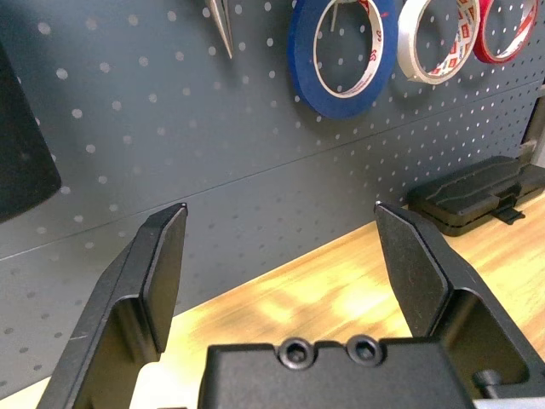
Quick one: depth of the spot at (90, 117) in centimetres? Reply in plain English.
Depth: 21.9cm.
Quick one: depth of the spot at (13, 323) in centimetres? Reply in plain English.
Depth: 24.7cm.
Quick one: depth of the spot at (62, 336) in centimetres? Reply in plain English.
Depth: 27.3cm.
